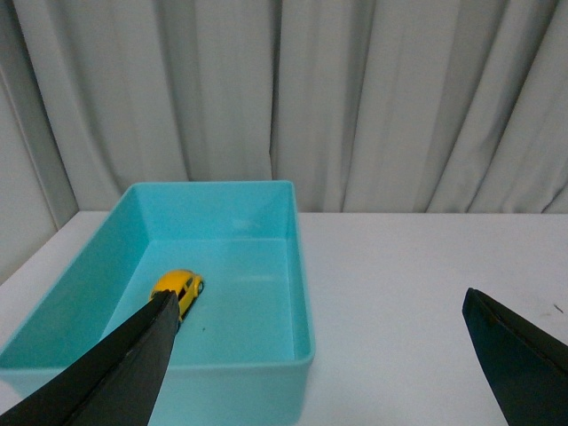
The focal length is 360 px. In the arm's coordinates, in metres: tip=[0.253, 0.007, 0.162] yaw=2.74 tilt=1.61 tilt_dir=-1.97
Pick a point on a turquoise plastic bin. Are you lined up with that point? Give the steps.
Turquoise plastic bin: at (243, 352)
Where the gripper would land if lowered vertically: below the image
Gap right in the image ≈ -0.047 m
Gap up in the image ≈ 0.191 m
Image right, in the arm's axes = (cos(yaw), sin(yaw)) = (cos(2.74), sin(2.74)) = (-0.920, 0.391)
Image up, in the arm's axes = (-sin(yaw), cos(yaw)) = (-0.391, -0.920)
Move = gap right · image right + gap up · image up = -0.047 · (-0.920, 0.391) + 0.191 · (-0.391, -0.920) = (-0.031, -0.194) m
Target = tip + move = (0.253, 0.007) + (-0.031, -0.194) = (0.222, -0.187) m
Distance to move = √((-0.031)² + (-0.194)²) = 0.196 m
Lined up (within 0.02 m)? 0.196 ≥ 0.02, so no
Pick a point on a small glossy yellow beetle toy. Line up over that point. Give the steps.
Small glossy yellow beetle toy: at (182, 281)
Where the gripper would land if lowered vertically: below the image
Gap right in the image ≈ -0.122 m
Gap up in the image ≈ 0.248 m
Image right, in the arm's axes = (cos(yaw), sin(yaw)) = (cos(2.74), sin(2.74)) = (-0.920, 0.391)
Image up, in the arm's axes = (-sin(yaw), cos(yaw)) = (-0.391, -0.920)
Move = gap right · image right + gap up · image up = -0.122 · (-0.920, 0.391) + 0.248 · (-0.391, -0.920) = (0.015, -0.276) m
Target = tip + move = (0.253, 0.007) + (0.015, -0.276) = (0.268, -0.269) m
Distance to move = √(0.015² + (-0.276)²) = 0.276 m
Lined up before the move (within 0.02 m)? 0.276 ≥ 0.02, so no
